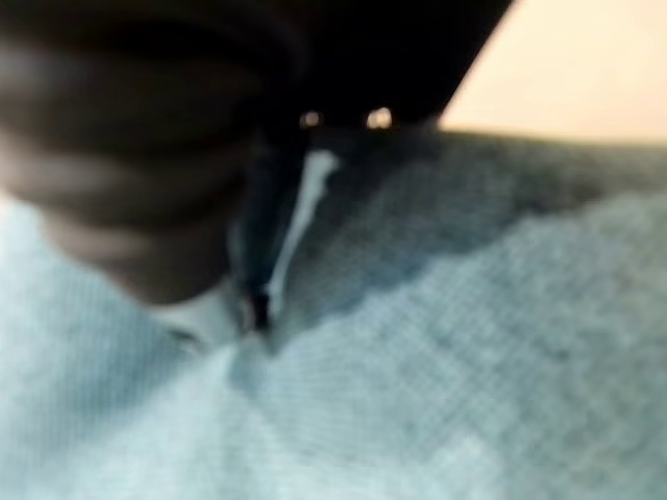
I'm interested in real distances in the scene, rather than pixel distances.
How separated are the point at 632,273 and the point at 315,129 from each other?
0.303ft

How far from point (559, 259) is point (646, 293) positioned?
1.9cm

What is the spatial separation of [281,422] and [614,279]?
98 millimetres

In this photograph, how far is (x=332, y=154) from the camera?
107mm

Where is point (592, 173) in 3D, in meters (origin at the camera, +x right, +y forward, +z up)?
(0.076, 0.091, 0.026)

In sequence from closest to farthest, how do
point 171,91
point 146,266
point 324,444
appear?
point 171,91 → point 146,266 → point 324,444

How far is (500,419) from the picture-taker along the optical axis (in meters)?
0.075

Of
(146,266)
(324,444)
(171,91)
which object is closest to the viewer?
(171,91)

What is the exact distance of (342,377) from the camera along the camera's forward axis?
9.2cm

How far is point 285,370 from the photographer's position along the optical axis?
11.0 cm

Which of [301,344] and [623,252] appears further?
[301,344]

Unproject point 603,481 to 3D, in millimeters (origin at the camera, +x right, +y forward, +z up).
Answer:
(67, 76, -51)

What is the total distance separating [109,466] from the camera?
0.377 ft

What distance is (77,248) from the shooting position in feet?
0.217

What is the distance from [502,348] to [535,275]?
20 millimetres

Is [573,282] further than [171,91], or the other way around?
[573,282]

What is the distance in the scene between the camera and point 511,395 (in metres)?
0.075

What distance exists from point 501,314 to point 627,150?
0.200 ft

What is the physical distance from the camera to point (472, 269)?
9.0 cm

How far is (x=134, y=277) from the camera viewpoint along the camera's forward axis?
7.4cm

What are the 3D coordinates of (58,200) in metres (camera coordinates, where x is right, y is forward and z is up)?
(-0.045, 0.057, 0.011)

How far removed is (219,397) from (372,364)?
6.1 cm

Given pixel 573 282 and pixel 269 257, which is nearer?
pixel 573 282
